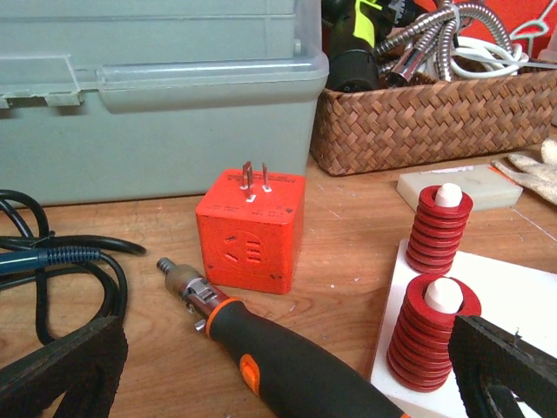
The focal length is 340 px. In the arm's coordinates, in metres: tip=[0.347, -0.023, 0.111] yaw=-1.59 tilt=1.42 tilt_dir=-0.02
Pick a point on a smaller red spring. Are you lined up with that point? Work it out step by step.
Smaller red spring: at (438, 230)
Spot straight below the gripper: below the image
Gap right in the image: about 0.089 m
Gap up in the image: about 0.101 m
Image right, in the arm's axes = (cos(yaw), sin(yaw)) = (cos(-1.59), sin(-1.59)) = (-0.019, -1.000)
Image up, in the arm's axes = (-sin(yaw), cos(yaw)) = (1.000, -0.019)
Move = gap right * image right + gap up * image up = 0.089 * (-0.019, -1.000) + 0.101 * (1.000, -0.019) = (0.099, -0.091) m
Target = tip + move = (0.347, -0.023) + (0.099, -0.091) = (0.446, -0.114) m
Length of the move = sqrt(0.099^2 + (-0.091)^2) = 0.134 m
Lined up (within 0.02 m)? 0.134 >= 0.02, so no
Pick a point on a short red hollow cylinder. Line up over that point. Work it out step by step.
Short red hollow cylinder: at (419, 361)
Spot straight below the gripper: below the image
Gap right in the image: about 0.058 m
Gap up in the image: about 0.026 m
Image right, in the arm's axes = (cos(yaw), sin(yaw)) = (cos(-1.59), sin(-1.59)) = (-0.019, -1.000)
Image up, in the arm's axes = (-sin(yaw), cos(yaw)) = (1.000, -0.019)
Move = gap right * image right + gap up * image up = 0.058 * (-0.019, -1.000) + 0.026 * (1.000, -0.019) = (0.025, -0.058) m
Target = tip + move = (0.347, -0.023) + (0.025, -0.058) = (0.372, -0.081) m
Length of the move = sqrt(0.025^2 + (-0.058)^2) = 0.063 m
Lined up before moving (within 0.02 m)? 0.063 >= 0.02, so no
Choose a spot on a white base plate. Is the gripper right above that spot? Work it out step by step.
White base plate: at (517, 295)
Spot straight below the gripper: below the image
Gap right in the image: about 0.140 m
Gap up in the image: about 0.084 m
Image right, in the arm's axes = (cos(yaw), sin(yaw)) = (cos(-1.59), sin(-1.59)) = (-0.019, -1.000)
Image up, in the arm's axes = (-sin(yaw), cos(yaw)) = (1.000, -0.019)
Move = gap right * image right + gap up * image up = 0.140 * (-0.019, -1.000) + 0.084 * (1.000, -0.019) = (0.081, -0.142) m
Target = tip + move = (0.347, -0.023) + (0.081, -0.142) = (0.428, -0.165) m
Length of the move = sqrt(0.081^2 + (-0.142)^2) = 0.163 m
Lined up (within 0.02 m)? 0.163 >= 0.02, so no
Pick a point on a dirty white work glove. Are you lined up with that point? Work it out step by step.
Dirty white work glove: at (538, 178)
Spot straight below the gripper: below the image
Gap right in the image: about 0.242 m
Gap up in the image: about 0.230 m
Image right, in the arm's axes = (cos(yaw), sin(yaw)) = (cos(-1.59), sin(-1.59)) = (-0.019, -1.000)
Image up, in the arm's axes = (-sin(yaw), cos(yaw)) = (1.000, -0.019)
Move = gap right * image right + gap up * image up = 0.242 * (-0.019, -1.000) + 0.230 * (1.000, -0.019) = (0.225, -0.246) m
Target = tip + move = (0.347, -0.023) + (0.225, -0.246) = (0.572, -0.269) m
Length of the move = sqrt(0.225^2 + (-0.246)^2) = 0.333 m
Lined up (within 0.02 m)? 0.333 >= 0.02, so no
